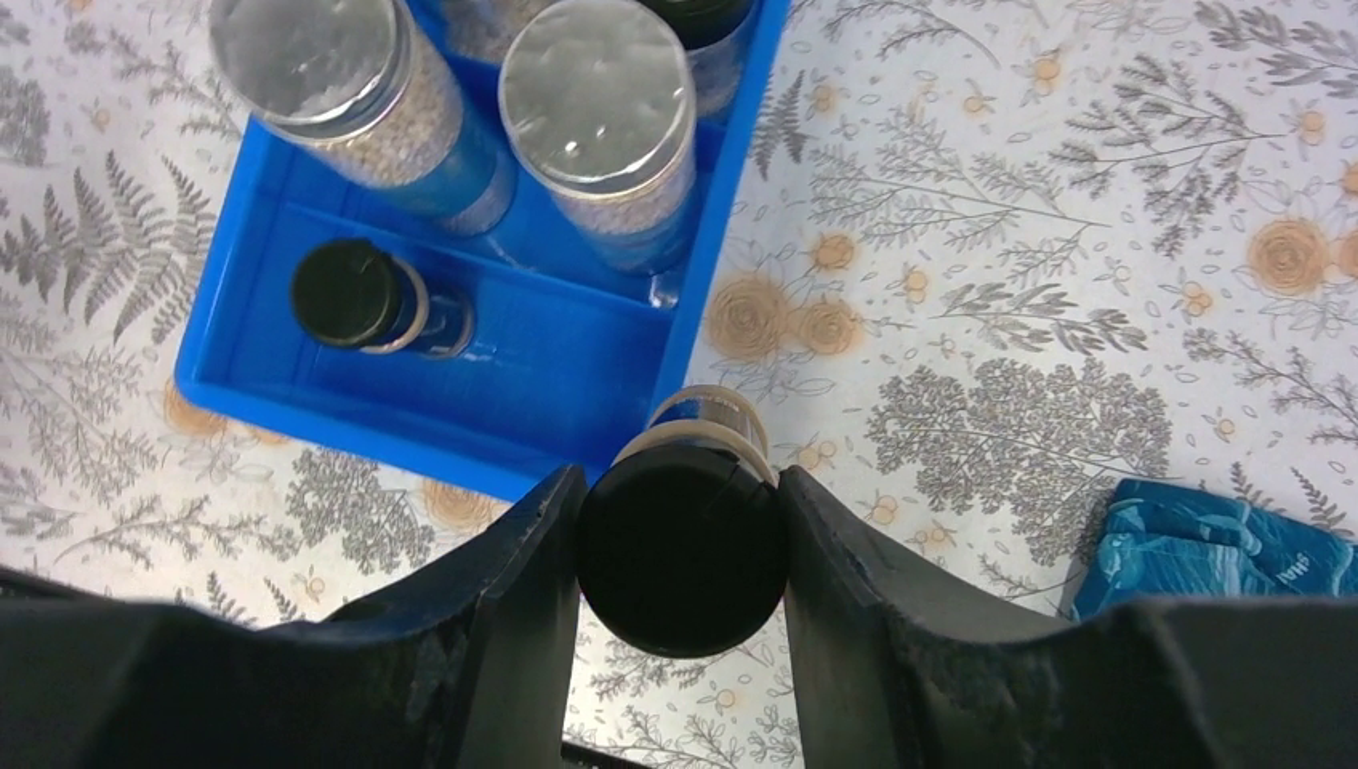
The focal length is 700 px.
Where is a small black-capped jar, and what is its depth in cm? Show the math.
Pixel: (370, 308)
Edge pixels: (374, 353), (391, 255)
Apparent span = sqrt((391 - 374)^2 + (353 - 255)^2) = 99 px
True span ≈ 3.7 cm
Distance = focal length * true span / apparent span = 700 * 3.7 / 99 = 26.2 cm
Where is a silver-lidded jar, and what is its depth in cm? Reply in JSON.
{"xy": [332, 64], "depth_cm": 20.5}
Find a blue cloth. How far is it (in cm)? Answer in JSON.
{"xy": [1190, 543], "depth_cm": 32.4}
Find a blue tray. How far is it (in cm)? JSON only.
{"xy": [516, 409], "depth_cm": 35.4}
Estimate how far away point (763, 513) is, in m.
0.12
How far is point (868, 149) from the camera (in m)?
0.36
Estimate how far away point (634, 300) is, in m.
0.35
